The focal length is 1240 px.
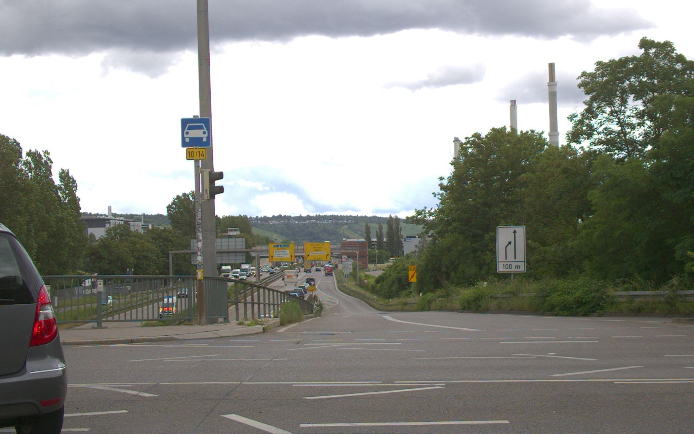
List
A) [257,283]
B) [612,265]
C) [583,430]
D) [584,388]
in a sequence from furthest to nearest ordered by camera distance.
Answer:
[612,265] → [257,283] → [584,388] → [583,430]

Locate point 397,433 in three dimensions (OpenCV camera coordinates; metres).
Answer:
(0.36, 1.52, 8.56)

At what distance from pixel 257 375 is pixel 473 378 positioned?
7.59ft

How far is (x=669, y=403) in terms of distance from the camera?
998cm

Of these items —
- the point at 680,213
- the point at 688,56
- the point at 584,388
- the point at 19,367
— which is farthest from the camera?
the point at 688,56

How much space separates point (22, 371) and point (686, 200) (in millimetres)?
34969

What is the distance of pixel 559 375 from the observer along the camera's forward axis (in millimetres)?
12575

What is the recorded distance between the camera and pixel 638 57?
54497mm

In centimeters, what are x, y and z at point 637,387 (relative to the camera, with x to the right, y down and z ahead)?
(267, 158, 1129)

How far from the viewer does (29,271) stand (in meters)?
8.09

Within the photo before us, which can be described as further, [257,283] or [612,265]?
[612,265]

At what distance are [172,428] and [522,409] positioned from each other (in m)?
2.74

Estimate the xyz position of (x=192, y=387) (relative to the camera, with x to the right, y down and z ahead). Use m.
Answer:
(-1.46, 1.66, 11.84)

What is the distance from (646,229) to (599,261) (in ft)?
44.0

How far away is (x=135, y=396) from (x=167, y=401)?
494mm

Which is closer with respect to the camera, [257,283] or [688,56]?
[257,283]

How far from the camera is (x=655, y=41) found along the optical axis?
5610 centimetres

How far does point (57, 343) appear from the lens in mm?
7430

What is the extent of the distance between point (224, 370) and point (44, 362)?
6370 mm

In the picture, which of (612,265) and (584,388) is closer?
(584,388)

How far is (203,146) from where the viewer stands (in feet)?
82.1

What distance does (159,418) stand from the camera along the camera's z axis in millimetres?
9498

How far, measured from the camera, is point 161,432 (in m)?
8.79
